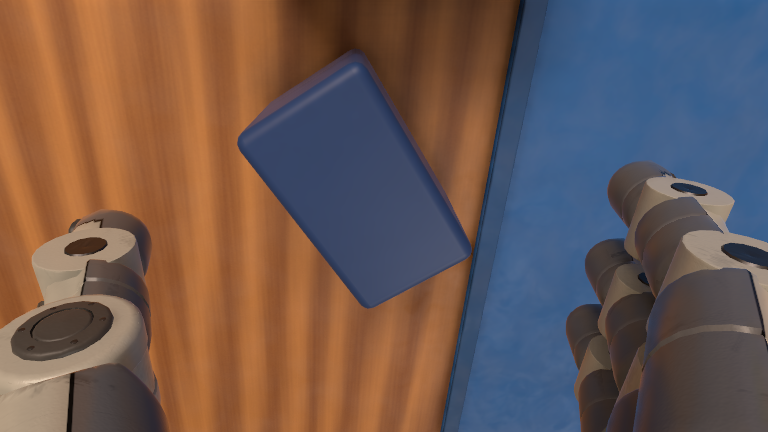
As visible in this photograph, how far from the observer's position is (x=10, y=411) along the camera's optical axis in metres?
0.074

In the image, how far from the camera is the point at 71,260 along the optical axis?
4.66 inches

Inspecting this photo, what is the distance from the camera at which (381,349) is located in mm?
463

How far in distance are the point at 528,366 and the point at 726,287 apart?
0.442m

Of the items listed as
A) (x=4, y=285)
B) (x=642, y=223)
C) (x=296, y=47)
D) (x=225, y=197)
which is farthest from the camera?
(x=4, y=285)

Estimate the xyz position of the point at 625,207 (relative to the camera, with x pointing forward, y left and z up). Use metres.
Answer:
(0.134, -0.076, 0.003)

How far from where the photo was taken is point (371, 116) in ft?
0.803

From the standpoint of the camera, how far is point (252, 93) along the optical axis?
1.120ft

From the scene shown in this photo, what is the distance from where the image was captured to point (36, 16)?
0.310 meters

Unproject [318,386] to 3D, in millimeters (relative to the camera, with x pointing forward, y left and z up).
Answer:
(481, 73, -191)

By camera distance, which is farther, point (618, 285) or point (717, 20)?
point (717, 20)

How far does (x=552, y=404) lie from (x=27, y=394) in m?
0.534

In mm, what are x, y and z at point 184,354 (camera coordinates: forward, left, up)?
(450, 210, -146)

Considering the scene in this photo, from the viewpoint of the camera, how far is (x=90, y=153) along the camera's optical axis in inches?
13.95

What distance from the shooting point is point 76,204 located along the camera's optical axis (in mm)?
373

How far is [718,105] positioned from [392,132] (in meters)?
0.299

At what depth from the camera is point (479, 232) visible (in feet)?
1.307

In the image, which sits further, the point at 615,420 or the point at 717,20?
the point at 717,20

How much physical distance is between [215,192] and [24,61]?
164 millimetres

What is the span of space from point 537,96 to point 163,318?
40.7cm

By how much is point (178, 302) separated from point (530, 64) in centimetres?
38.6

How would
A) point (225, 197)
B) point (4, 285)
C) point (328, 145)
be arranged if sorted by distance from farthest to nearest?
point (4, 285), point (225, 197), point (328, 145)

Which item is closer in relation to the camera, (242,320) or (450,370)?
(242,320)
